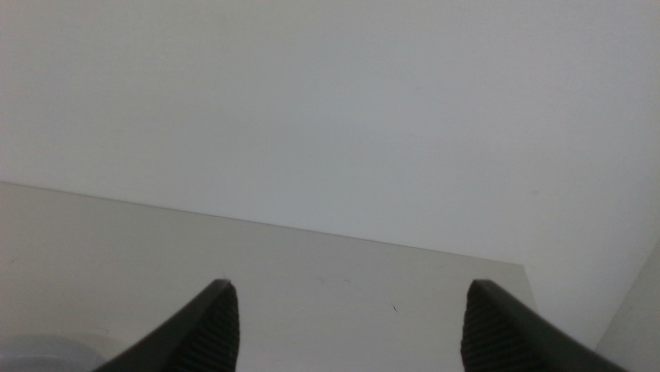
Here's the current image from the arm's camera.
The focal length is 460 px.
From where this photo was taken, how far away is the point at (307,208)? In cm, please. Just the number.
63
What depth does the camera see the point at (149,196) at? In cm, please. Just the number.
66
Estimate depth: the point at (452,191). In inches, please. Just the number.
23
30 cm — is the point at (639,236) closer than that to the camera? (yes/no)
No
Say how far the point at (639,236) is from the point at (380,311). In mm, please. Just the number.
332
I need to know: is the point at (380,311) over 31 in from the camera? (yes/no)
No
